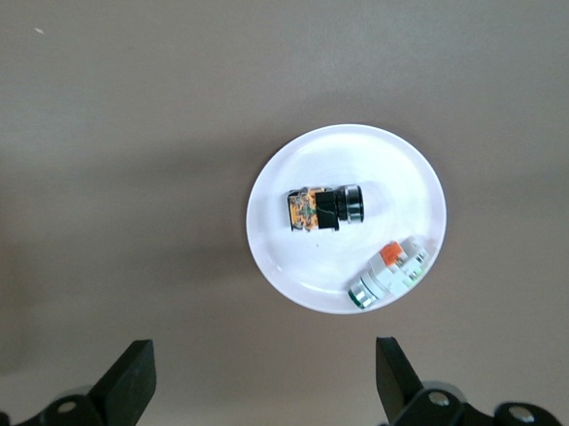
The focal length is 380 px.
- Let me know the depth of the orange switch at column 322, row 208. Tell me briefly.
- That's 333 mm.
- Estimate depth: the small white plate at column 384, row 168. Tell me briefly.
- About 349 mm from the camera.
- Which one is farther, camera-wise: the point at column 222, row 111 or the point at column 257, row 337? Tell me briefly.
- The point at column 257, row 337 is farther.
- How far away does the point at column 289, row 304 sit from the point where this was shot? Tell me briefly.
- 395 mm.
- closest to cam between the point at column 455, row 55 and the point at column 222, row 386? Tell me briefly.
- I'd say the point at column 455, row 55.
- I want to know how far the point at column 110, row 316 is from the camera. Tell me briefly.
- The depth is 405 mm.
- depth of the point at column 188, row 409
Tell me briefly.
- Somewhere near 436 mm.
